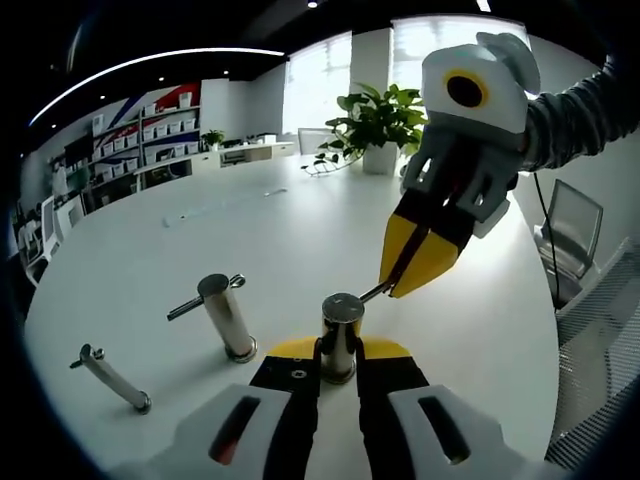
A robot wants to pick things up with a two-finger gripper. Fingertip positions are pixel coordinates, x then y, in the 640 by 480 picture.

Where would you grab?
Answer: [[173, 328], [275, 311]]

